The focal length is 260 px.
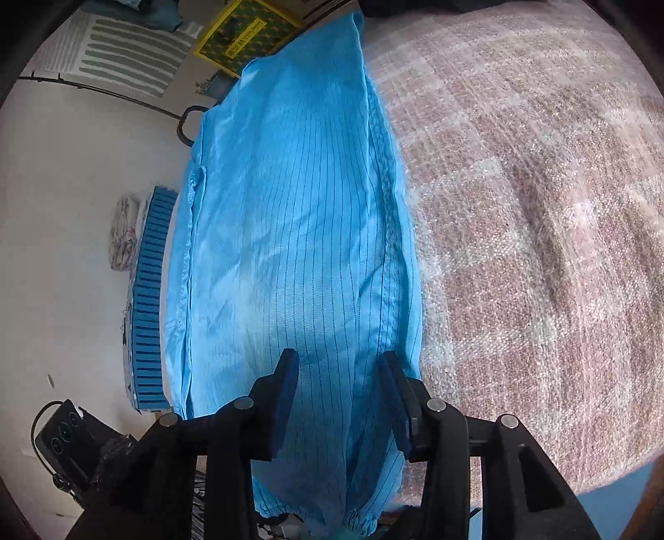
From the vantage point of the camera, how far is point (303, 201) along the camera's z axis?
16.4 centimetres

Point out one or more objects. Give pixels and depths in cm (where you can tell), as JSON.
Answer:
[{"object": "gathered cuff", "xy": [356, 519]}, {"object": "coat", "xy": [299, 207], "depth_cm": 16.5}, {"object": "woven pinkish table cover", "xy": [539, 249], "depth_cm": 8.1}]

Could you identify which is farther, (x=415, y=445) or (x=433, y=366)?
(x=433, y=366)

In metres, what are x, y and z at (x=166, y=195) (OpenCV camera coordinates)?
(-1.392, -0.764, 1.674)

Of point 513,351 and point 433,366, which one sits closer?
point 513,351

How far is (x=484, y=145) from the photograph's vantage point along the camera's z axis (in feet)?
0.332

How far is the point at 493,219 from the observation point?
0.097 metres

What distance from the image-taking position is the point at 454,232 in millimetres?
110

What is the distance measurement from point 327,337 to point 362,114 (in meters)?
0.148

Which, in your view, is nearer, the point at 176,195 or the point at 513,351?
the point at 513,351

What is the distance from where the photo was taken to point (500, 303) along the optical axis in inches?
3.65

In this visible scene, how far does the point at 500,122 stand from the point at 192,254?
15.31 inches

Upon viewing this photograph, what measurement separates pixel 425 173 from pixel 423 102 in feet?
0.201

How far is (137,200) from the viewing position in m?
1.669

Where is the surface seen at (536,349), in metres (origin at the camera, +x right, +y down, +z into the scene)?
(0.083, 0.025, 0.078)

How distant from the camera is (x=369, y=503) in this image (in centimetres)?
10.1

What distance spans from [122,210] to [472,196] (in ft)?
7.994

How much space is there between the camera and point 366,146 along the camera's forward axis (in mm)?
139
